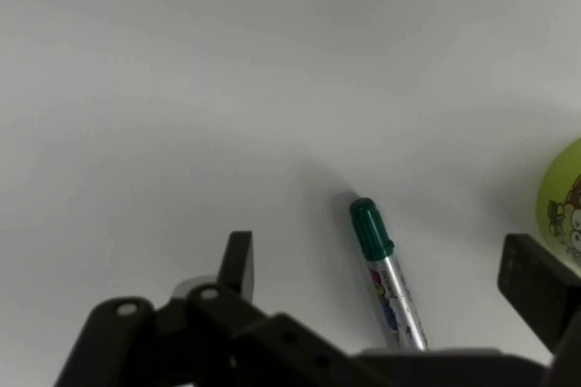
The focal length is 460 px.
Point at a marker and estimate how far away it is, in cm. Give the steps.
Location: (404, 329)
Edge pixels: (372, 281), (401, 271)
Size in the image = sqrt((401 - 372)^2 + (281 - 271)^2) = 31 px
Physical size ≈ 1.7 cm
Depth = focal length * physical size / size in the image = 460 * 1.7 / 31 = 25.2 cm
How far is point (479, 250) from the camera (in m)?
0.272
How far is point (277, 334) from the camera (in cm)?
9.3
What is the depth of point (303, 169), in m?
0.255
